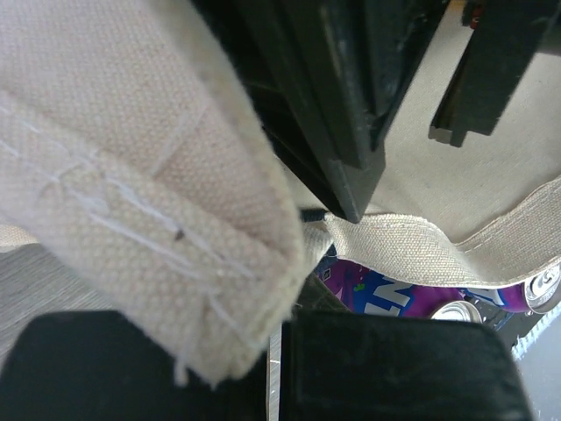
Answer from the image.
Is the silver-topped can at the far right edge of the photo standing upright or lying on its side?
Lying on its side
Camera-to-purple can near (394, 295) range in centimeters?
20.6 centimeters
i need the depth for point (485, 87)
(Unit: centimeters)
6.8 centimeters
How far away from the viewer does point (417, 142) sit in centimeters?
17.6 centimeters
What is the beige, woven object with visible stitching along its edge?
It appears to be a piece of canvas-like fabric, possibly a cloth bag.
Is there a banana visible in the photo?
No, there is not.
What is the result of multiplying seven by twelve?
Seven multiplied by twelve equals eighty-four.
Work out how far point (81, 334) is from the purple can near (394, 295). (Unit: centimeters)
19.7 centimeters
